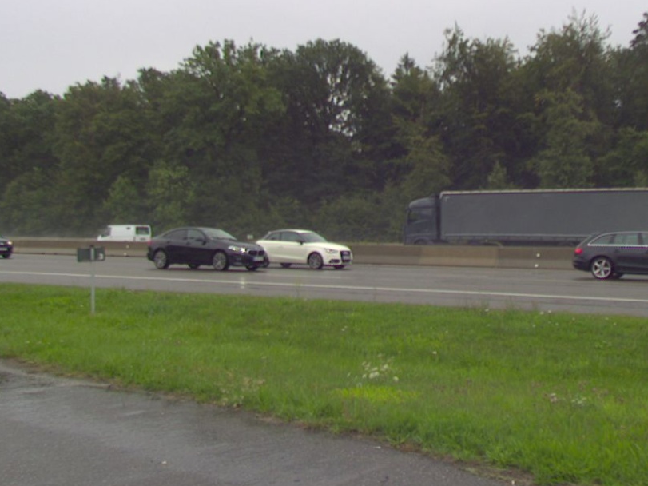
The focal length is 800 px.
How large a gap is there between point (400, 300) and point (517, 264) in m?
18.3

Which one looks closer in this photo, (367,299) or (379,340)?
(379,340)

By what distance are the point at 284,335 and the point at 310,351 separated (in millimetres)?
1131

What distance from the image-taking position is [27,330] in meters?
12.1

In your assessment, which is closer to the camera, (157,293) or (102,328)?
(102,328)

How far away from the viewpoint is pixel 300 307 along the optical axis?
509 inches

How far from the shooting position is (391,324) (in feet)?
37.1

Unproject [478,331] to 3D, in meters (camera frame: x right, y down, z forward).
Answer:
(2.05, 1.13, 10.46)

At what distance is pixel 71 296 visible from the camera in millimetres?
16098

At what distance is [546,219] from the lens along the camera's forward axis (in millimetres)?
45543

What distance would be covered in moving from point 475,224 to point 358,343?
127 ft

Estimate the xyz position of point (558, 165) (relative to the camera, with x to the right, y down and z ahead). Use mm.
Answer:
(23212, -7503, 77314)

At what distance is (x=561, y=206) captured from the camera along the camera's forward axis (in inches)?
1773

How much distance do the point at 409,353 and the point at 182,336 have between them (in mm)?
3846

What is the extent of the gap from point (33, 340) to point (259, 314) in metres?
3.36

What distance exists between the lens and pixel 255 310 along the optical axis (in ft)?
43.4

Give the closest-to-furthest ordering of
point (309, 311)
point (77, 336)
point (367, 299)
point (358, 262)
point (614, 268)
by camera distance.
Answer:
1. point (77, 336)
2. point (309, 311)
3. point (367, 299)
4. point (614, 268)
5. point (358, 262)

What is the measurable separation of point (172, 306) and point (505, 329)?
6246 mm

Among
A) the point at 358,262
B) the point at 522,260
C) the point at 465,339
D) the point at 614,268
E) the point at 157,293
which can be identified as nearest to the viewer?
the point at 465,339

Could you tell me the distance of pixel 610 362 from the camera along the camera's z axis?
864cm

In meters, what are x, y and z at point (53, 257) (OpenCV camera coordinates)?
(-15.48, 0.79, 47.29)

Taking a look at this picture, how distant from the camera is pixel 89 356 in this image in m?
9.53

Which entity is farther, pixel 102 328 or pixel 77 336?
pixel 102 328
